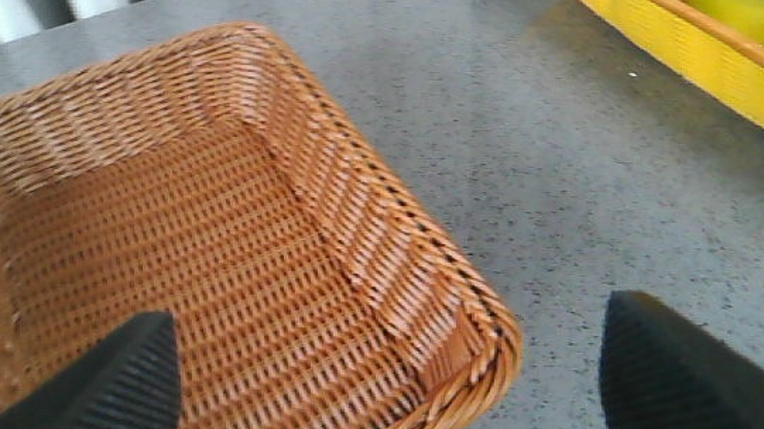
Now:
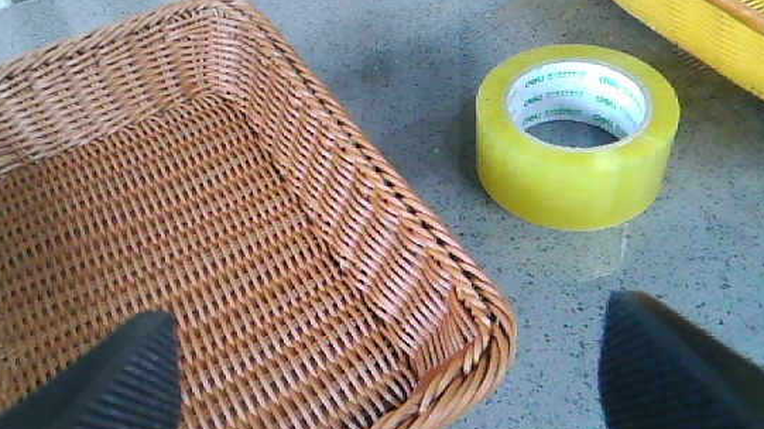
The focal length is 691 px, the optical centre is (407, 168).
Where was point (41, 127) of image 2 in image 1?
[68, 148]
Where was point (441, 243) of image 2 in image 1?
[450, 260]
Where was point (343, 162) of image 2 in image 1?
[357, 183]
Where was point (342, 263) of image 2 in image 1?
[354, 280]
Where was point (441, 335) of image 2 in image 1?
[449, 348]
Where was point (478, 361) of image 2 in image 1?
[484, 373]
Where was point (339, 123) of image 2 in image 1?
[354, 145]
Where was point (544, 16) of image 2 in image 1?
[553, 46]
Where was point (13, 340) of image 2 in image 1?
[36, 352]
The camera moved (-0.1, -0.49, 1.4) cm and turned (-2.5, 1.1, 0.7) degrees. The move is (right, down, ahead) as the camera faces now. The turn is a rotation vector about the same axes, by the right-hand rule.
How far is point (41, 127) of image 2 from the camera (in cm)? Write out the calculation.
In image 1: (68, 148)
Lens distortion: small
With the camera's turn undone = (68, 148) rotated by (2.5, -1.1, -0.7) degrees = (50, 122)
Shift in x = 50 - 41 = 9 px, too small to triangulate
Depth by eye: about 43.7 cm
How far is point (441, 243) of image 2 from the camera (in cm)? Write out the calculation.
In image 1: (450, 260)
Lens distortion: small
With the camera's turn undone = (450, 260) rotated by (2.5, -1.1, -0.7) degrees = (437, 229)
Shift in y = 229 - 243 = -14 px
Pixels from centre = 229 - 168 = 61 px
Depth = (focal length * move down - pixels from centre * move ahead) / shift = (691 * (-0.49) - 61 * 1.4) / (-14) = (-338.59 - 85.4) / (-14) = -423.99 / (-14) = 30.3 cm
